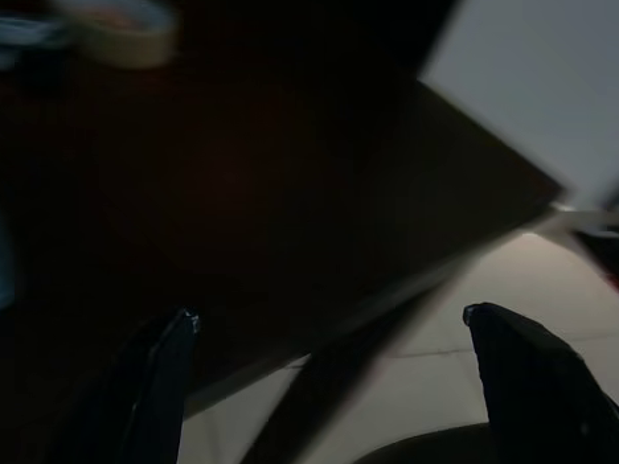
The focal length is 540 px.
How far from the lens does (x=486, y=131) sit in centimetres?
36.5

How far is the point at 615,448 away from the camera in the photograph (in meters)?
0.070

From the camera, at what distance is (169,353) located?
0.089 m

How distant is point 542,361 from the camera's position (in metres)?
0.084

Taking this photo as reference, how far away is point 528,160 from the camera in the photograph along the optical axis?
35.8 centimetres
